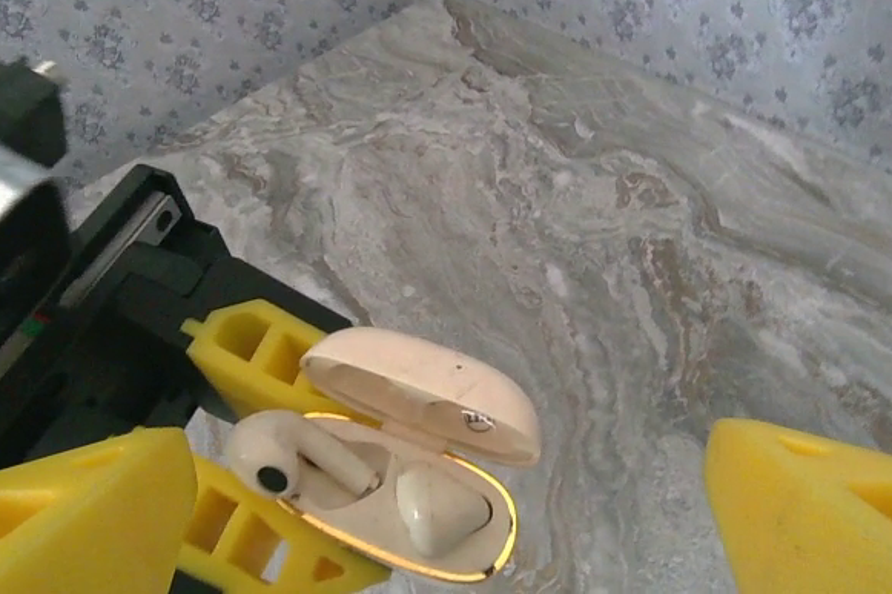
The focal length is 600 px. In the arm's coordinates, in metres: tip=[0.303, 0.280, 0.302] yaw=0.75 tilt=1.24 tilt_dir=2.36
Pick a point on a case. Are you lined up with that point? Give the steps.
Case: at (479, 539)
Spot straight below the gripper: (468, 523)
Gap right in the image ≈ 0.001 m
Gap up in the image ≈ -0.001 m
Image right, in the arm's axes = (cos(yaw), sin(yaw)) = (cos(0.75), sin(0.75)) = (0.732, 0.682)
Image up, in the arm's axes = (-sin(yaw), cos(yaw)) = (-0.682, 0.732)
Move = gap right × image right + gap up × image up = 0.001 × (0.732, 0.682) + (-0.001) × (-0.682, 0.732) = (0.001, 0.000) m
Goal = tip + move = (0.303, 0.280) + (0.001, 0.000) = (0.304, 0.280) m
Length of the move = √(0.001² + 0.000²) = 0.001 m
Lined up (within 0.02 m)? 0.001 < 0.02, so yes
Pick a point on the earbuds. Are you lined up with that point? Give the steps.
Earbuds: at (444, 513)
Spot straight below the gripper: (468, 523)
Gap right in the image ≈ -0.004 m
Gap up in the image ≈ 0.001 m
Image right, in the arm's axes = (cos(yaw), sin(yaw)) = (cos(0.75), sin(0.75)) = (0.732, 0.682)
Image up, in the arm's axes = (-sin(yaw), cos(yaw)) = (-0.682, 0.732)
Move = gap right × image right + gap up × image up = -0.004 × (0.732, 0.682) + 0.001 × (-0.682, 0.732) = (-0.004, -0.002) m
Goal = tip + move = (0.303, 0.280) + (-0.004, -0.002) = (0.299, 0.278) m
Length of the move = √((-0.004)² + (-0.002)²) = 0.004 m
Lined up (within 0.02 m)? 0.004 < 0.02, so yes
